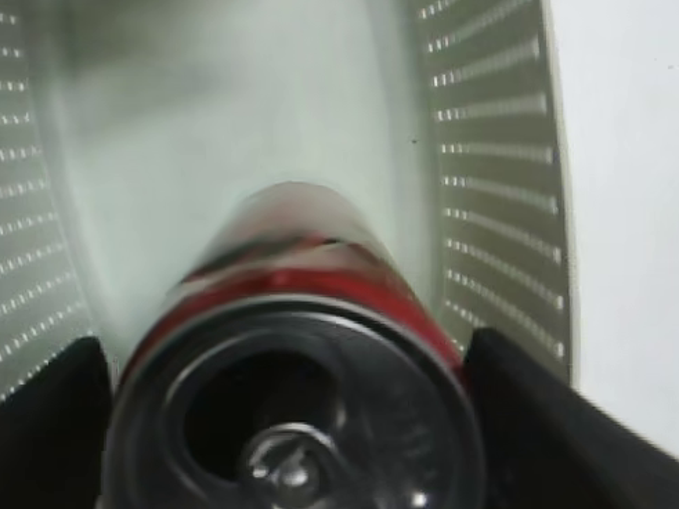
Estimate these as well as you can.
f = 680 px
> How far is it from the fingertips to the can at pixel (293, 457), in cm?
Estimated at 2.8 cm.
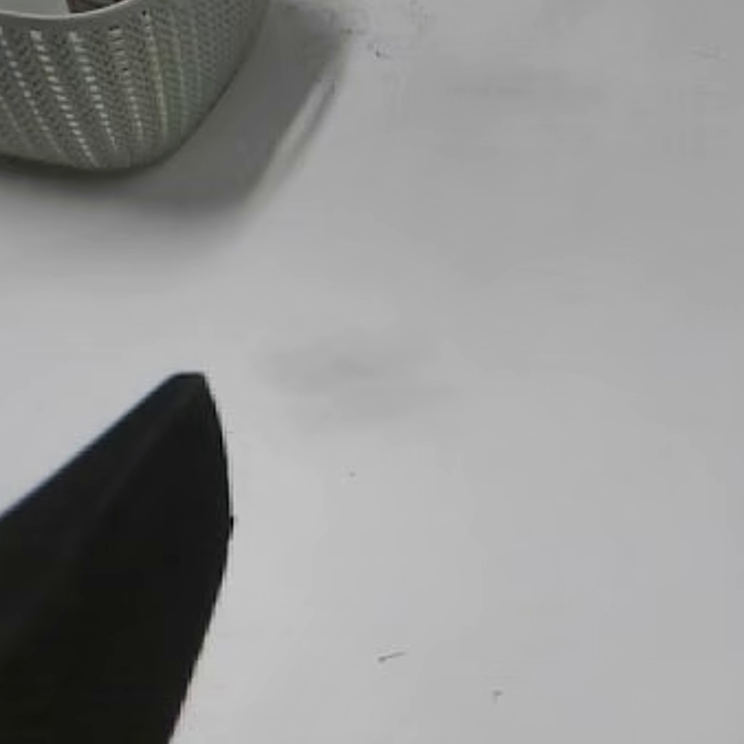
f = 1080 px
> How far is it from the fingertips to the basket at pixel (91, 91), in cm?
Estimated at 28.3 cm.
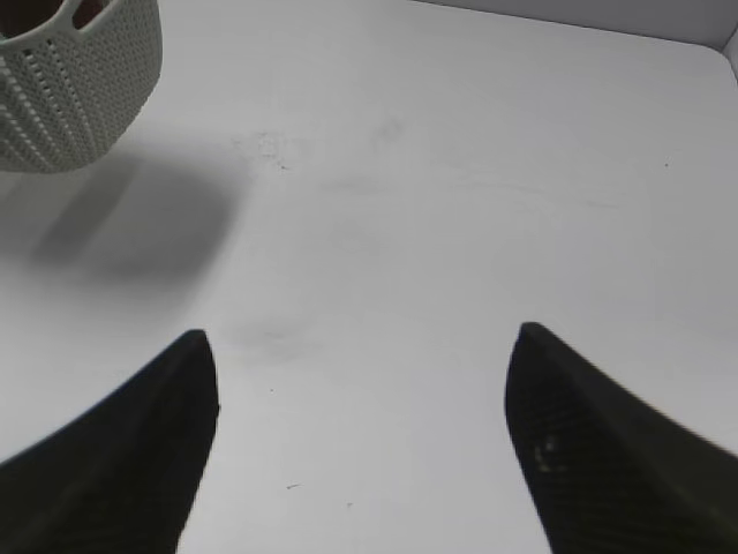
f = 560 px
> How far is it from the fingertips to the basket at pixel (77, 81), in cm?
Estimated at 24.7 cm.
